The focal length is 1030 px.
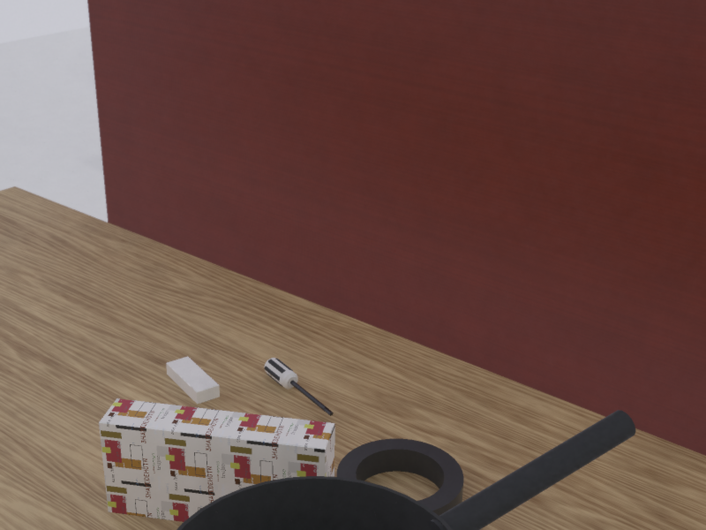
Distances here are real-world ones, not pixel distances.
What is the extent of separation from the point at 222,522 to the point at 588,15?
2.185ft

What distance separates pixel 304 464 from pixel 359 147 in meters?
0.616

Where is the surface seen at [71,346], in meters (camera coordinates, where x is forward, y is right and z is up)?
(1.132, -0.308, -0.089)

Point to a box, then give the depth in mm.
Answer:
[201,455], 830 mm

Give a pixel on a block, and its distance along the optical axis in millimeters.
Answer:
(192, 380), 1042 millimeters

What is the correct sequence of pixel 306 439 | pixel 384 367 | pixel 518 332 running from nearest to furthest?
1. pixel 306 439
2. pixel 384 367
3. pixel 518 332

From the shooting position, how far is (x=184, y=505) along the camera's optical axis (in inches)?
33.65

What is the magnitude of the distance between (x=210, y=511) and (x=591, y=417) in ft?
1.502

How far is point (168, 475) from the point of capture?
2.772ft

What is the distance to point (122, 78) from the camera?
63.60 inches

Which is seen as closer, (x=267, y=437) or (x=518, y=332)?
(x=267, y=437)

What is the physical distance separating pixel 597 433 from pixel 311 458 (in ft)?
0.725

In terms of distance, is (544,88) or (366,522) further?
(544,88)

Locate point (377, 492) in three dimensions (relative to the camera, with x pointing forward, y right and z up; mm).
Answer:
(723, 17, -159)

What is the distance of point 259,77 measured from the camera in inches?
56.03

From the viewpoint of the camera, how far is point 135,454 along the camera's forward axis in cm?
84.2

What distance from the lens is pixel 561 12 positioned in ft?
3.618

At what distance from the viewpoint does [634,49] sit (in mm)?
1063

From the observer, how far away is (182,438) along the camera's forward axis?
82.7cm

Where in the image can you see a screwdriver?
(289, 380)
